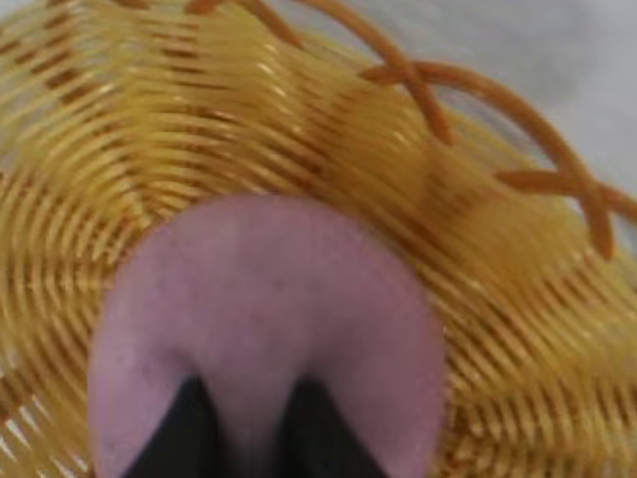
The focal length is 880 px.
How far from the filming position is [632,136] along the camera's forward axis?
19.9cm

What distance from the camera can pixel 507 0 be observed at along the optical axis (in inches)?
7.83

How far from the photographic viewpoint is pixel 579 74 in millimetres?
199

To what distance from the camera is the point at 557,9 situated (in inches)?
7.81

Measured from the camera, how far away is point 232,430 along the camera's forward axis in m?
0.111

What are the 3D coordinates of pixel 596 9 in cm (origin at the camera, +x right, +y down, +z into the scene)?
(6.1, -5.1, 19.8)

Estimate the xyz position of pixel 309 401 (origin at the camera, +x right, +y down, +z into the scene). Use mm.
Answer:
(-1, 21, 112)

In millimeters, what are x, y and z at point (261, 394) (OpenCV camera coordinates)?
(-7, 20, 113)

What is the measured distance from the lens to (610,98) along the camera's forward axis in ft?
0.653

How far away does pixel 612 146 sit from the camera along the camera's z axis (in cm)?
20.0

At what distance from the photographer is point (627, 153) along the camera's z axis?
0.200 meters

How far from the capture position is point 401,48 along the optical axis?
7.91 inches
